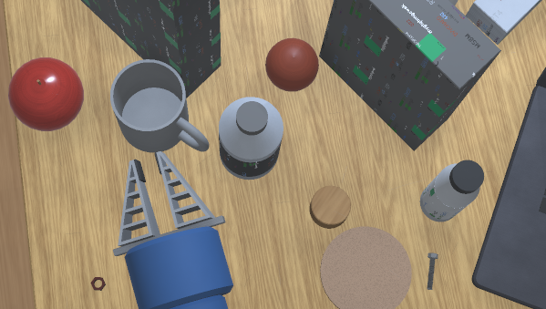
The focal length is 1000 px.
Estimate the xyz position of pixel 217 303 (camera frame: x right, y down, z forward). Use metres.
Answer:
(-0.046, 0.123, 0.818)

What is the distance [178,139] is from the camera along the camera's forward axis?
3.448 feet

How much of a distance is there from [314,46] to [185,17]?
0.257 metres

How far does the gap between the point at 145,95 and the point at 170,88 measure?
3.1cm

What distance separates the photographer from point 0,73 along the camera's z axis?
1.732 metres

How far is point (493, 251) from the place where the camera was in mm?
1036

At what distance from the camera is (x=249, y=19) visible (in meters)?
1.099

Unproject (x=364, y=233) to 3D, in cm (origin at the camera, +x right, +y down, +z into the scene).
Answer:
(9.5, 8.3, 104.3)

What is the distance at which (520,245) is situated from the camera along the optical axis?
1.039 meters

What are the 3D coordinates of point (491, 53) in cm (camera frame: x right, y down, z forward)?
(19.0, -8.8, 86.8)

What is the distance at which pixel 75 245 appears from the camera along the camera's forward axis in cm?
103.0

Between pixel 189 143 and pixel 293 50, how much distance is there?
0.145 metres

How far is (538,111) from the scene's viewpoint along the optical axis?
1075 mm

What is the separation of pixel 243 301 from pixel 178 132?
187mm

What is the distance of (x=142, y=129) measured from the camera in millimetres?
974

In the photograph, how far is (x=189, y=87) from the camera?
104.6 cm
